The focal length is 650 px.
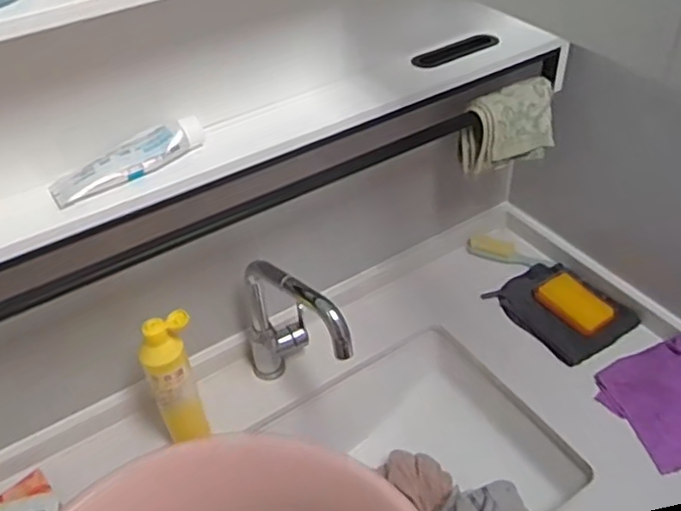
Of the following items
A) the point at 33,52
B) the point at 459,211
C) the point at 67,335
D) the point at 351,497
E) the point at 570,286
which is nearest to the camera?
the point at 351,497

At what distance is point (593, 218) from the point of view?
1.036 m

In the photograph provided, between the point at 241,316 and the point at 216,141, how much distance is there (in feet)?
0.965

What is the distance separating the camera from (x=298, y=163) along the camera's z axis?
95.8 centimetres

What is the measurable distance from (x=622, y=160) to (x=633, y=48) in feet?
1.709

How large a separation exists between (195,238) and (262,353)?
0.197m

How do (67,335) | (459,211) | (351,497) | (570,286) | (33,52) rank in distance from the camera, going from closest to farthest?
(351,497)
(33,52)
(67,335)
(570,286)
(459,211)

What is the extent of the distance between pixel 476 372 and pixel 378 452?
8.03 inches

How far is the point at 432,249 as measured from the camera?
3.646 feet

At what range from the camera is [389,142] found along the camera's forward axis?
940mm

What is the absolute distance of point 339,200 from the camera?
105.4 centimetres

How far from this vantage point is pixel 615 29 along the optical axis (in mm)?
455

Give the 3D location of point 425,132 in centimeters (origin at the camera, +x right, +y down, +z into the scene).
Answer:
(11.9, -17.4, 92.0)

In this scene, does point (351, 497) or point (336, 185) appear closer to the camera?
point (351, 497)

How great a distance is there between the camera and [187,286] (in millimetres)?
985

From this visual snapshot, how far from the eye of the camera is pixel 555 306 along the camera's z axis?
1.009m

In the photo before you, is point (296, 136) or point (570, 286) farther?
point (570, 286)

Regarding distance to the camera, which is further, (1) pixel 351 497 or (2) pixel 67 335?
(2) pixel 67 335

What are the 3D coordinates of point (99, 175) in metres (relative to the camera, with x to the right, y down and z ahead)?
(-0.246, -0.081, 0.664)

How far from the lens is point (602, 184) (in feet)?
3.228

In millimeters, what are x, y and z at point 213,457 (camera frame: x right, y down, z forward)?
(-135, 215, 696)

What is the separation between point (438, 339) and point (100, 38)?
0.641 metres

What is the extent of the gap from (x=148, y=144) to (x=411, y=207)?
20.70 inches
